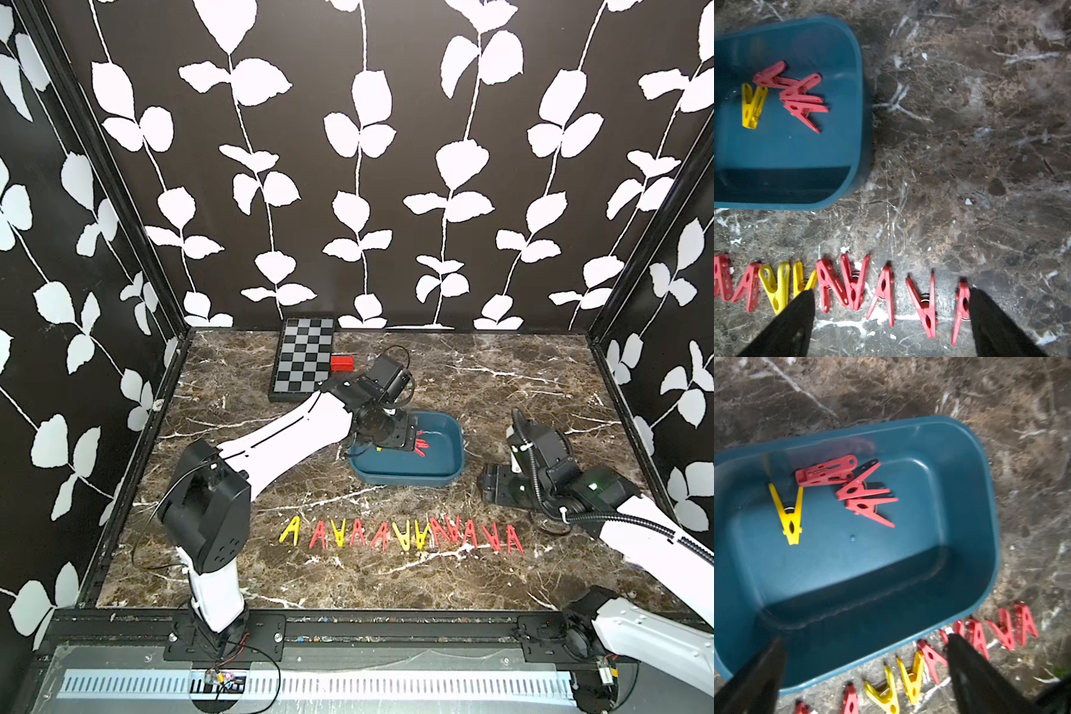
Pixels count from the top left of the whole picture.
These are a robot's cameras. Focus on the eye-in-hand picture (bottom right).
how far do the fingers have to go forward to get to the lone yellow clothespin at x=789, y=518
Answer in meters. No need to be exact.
About 0.11 meters
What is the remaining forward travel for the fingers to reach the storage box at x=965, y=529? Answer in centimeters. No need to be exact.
About 13 centimeters
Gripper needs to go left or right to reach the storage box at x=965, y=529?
Right
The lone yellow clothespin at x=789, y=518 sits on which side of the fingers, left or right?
Left
